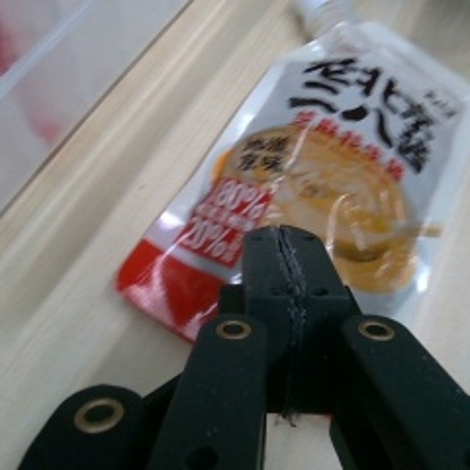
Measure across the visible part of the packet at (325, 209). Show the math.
Physical size ~ 9.4 cm
Opposite edges: (219, 138), (427, 278)
Size in pixels = sqrt((427 - 219)**2 + (278 - 138)**2) = 251 px
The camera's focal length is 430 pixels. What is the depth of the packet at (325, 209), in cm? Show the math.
Depth = focal length * physical size / size in pixels = 430 * 9.4 / 251 = 16.1 cm
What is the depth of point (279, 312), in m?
0.074
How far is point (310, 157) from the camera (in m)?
0.148
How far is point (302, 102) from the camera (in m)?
0.158
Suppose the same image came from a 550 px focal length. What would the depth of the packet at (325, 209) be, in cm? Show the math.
Depth = focal length * physical size / size in pixels = 550 * 9.4 / 251 = 20.6 cm
